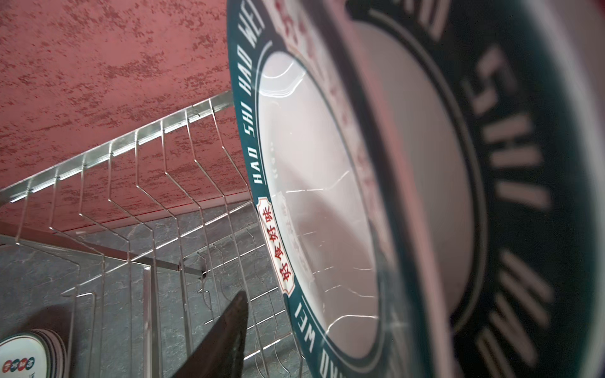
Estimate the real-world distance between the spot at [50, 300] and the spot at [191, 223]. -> ~13.4 inches
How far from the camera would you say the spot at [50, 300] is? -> ~18.8 inches
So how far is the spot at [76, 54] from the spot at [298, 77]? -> ~11.8 inches
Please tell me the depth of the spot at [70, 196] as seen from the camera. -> ~17.7 inches
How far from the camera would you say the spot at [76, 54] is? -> ~9.1 inches
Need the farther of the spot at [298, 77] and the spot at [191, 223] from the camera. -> the spot at [191, 223]
